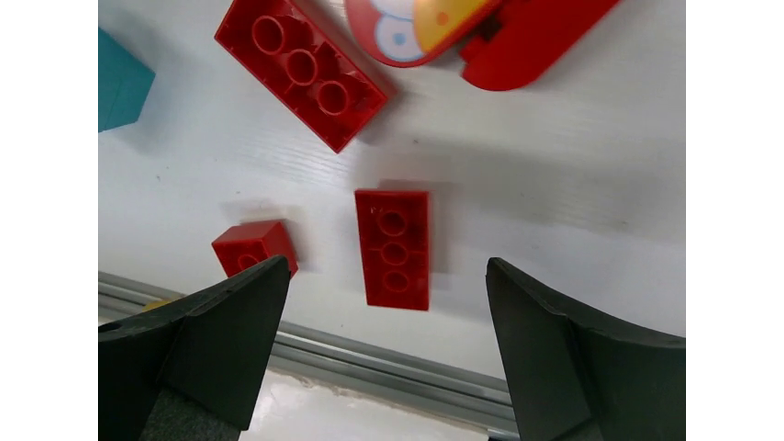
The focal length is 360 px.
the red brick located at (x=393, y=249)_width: 0.033m
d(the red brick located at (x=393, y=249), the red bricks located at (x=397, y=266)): 0.009m
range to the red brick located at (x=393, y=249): 0.171m
